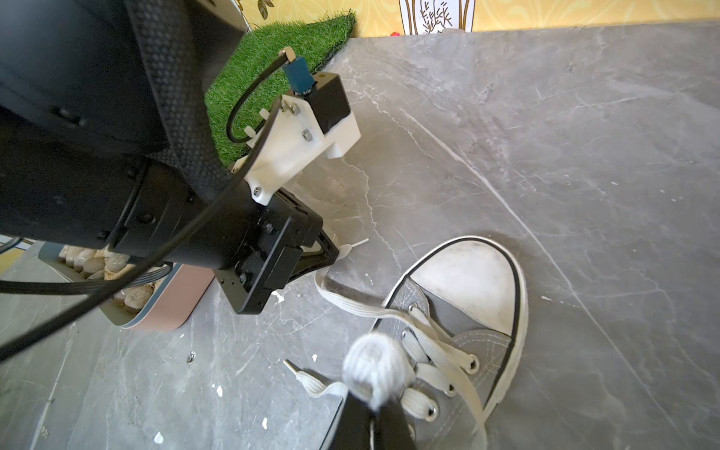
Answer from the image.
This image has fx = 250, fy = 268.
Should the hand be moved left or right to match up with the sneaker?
right
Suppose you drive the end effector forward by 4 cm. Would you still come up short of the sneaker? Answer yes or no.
Yes
